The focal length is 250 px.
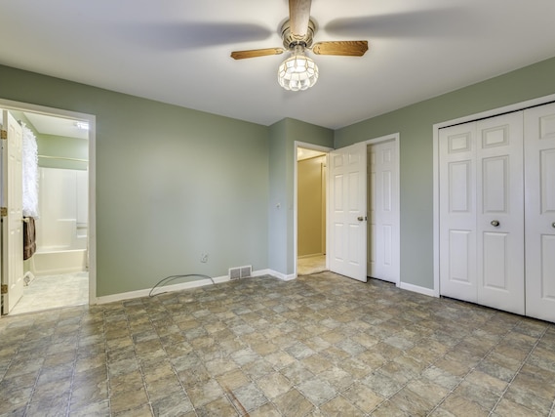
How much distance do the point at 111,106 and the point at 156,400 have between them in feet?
10.0

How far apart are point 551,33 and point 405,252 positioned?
2.52 m

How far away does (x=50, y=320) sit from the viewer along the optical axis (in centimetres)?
245

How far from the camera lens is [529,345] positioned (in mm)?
2066

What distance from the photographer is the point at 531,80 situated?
8.27ft

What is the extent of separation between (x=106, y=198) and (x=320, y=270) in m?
3.41

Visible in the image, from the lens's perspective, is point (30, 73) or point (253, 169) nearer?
point (30, 73)

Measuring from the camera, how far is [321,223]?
241 inches

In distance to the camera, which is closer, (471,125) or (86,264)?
(471,125)

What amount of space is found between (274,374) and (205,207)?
8.18 feet

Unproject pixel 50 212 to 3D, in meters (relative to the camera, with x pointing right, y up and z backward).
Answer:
(-4.28, -0.07, -4.69)

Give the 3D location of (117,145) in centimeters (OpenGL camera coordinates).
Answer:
(-192, 75, -300)

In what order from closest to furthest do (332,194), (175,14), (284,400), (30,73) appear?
(284,400), (175,14), (30,73), (332,194)

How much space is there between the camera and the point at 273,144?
417 cm

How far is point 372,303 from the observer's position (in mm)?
2966

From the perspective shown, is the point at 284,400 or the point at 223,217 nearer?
the point at 284,400

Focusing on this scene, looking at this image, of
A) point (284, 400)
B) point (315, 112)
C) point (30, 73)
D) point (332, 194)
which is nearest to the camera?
point (284, 400)

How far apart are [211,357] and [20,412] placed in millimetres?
1029

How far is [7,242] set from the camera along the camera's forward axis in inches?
99.2

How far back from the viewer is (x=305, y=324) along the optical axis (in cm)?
241

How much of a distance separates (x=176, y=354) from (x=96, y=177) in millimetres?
2192

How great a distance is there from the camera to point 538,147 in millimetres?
2511

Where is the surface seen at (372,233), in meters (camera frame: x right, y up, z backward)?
(1.53, -0.41, -4.12)
